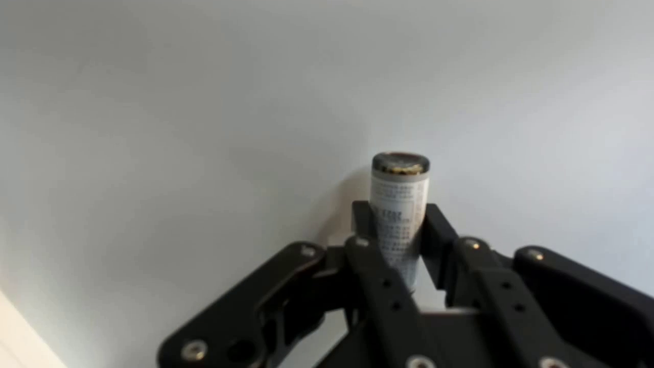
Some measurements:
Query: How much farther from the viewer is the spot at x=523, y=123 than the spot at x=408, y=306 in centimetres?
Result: 8.3
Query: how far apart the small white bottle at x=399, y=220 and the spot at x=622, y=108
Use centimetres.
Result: 11.6
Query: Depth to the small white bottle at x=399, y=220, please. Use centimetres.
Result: 15.5
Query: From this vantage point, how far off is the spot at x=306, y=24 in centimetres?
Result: 15.5
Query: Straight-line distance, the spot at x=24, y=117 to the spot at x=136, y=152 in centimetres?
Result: 4.8
